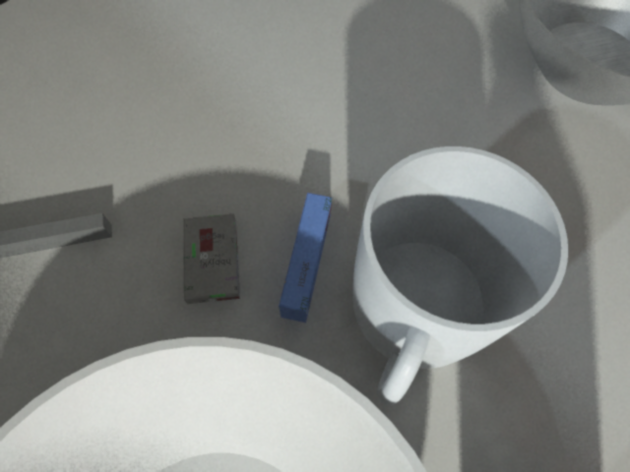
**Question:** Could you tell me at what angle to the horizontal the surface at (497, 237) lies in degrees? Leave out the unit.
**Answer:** 89

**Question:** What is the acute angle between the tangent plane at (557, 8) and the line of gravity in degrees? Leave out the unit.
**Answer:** 37

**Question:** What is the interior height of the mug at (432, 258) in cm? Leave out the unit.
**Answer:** 10.0

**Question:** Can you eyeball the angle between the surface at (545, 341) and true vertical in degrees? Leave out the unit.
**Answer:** 90

